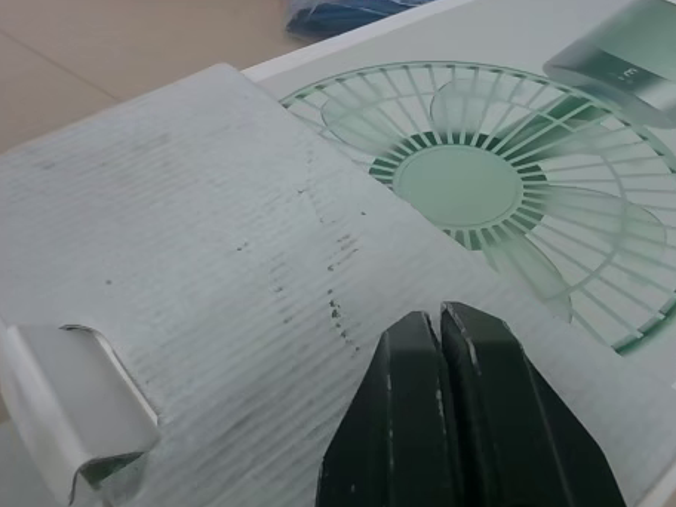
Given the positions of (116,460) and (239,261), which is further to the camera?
(239,261)

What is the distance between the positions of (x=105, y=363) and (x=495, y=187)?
92mm

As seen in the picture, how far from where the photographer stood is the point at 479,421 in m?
0.07

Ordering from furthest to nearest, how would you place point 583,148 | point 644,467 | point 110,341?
1. point 583,148
2. point 110,341
3. point 644,467

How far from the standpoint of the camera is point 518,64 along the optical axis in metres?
0.18

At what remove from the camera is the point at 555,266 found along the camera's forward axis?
0.12 m

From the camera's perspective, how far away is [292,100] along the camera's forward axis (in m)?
0.17

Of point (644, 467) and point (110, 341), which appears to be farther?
point (110, 341)

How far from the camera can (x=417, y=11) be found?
21.0cm

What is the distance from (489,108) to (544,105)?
16 millimetres

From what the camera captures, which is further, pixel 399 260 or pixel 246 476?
pixel 399 260

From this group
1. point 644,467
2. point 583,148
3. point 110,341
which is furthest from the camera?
point 583,148

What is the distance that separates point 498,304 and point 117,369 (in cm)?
7.2

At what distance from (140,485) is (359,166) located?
3.44 inches

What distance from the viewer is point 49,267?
126mm

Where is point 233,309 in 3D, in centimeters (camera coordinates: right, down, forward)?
(-2.1, 1.1, 11.7)

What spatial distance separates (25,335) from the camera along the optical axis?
10.4cm

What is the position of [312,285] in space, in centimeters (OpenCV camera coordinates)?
(-0.5, 0.6, 12.0)

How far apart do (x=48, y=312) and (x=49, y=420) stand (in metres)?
0.03

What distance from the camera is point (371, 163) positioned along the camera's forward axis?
5.81 inches

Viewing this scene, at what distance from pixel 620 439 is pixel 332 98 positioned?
118 mm

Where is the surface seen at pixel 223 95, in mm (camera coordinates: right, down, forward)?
(-32, -44, 168)

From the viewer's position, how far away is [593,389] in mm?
97
